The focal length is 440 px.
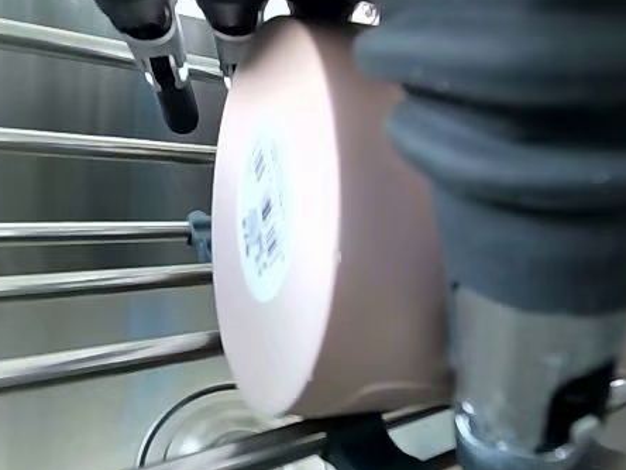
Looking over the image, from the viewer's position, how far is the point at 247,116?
99 millimetres

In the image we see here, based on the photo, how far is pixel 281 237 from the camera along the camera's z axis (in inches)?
3.39

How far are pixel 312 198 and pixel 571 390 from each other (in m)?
0.051

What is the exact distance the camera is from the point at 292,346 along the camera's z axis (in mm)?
83

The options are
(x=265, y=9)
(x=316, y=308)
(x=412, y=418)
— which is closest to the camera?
(x=316, y=308)

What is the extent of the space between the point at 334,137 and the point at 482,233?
2.8 centimetres

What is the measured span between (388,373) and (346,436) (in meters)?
0.028

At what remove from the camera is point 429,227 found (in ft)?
0.256

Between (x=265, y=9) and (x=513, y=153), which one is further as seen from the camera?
(x=265, y=9)

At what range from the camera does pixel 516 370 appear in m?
0.070

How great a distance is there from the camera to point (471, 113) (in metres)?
0.058

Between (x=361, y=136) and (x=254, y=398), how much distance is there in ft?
0.205

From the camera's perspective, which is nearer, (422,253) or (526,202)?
(526,202)

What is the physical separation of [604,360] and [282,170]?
61mm

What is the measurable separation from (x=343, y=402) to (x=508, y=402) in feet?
0.098

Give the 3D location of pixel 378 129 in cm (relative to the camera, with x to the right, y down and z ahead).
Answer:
(1.1, -1.8, 7.5)

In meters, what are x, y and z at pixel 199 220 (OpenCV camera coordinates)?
(-0.042, -0.005, 0.158)

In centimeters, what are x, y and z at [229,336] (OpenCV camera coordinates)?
(-2.1, 2.5, 11.0)

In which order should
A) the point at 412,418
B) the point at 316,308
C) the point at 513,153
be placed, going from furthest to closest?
the point at 412,418
the point at 316,308
the point at 513,153

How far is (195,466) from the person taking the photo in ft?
0.312

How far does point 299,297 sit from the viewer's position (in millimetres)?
81

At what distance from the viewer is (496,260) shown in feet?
0.209

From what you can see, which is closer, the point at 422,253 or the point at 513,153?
the point at 513,153
